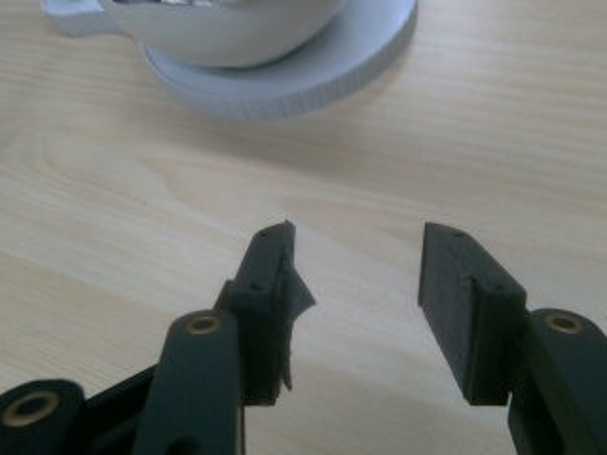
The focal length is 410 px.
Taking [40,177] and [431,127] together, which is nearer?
[431,127]

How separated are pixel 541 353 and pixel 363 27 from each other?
0.658 ft

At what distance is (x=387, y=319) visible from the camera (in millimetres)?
160

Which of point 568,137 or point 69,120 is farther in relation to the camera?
point 69,120

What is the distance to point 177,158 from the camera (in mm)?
219

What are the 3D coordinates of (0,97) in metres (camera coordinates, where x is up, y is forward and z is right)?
(0.084, 0.271, -0.194)

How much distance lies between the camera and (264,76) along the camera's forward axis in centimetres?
21.4

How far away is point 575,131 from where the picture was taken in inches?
7.16

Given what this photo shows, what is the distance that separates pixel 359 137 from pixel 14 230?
7.23 inches

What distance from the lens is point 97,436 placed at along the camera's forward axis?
0.202 ft

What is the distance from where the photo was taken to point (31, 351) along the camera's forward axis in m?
0.184

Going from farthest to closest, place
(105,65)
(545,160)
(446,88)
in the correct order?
(105,65), (446,88), (545,160)

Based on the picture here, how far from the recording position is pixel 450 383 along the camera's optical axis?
0.145 meters

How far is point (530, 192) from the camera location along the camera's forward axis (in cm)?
17.3

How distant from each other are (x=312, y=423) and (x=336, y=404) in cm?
1.1

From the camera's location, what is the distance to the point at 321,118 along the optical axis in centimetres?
21.4

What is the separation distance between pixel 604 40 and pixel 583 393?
22.3 cm

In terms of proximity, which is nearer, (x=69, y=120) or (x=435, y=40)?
(x=435, y=40)

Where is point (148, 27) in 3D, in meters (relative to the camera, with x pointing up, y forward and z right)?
(0.085, 0.177, -0.065)

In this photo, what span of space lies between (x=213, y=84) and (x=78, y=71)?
0.112 metres

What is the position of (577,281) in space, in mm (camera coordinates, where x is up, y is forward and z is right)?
(-21, 152, 105)

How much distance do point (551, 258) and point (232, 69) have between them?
0.178 metres

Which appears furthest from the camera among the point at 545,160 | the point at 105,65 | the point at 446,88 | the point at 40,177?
the point at 105,65
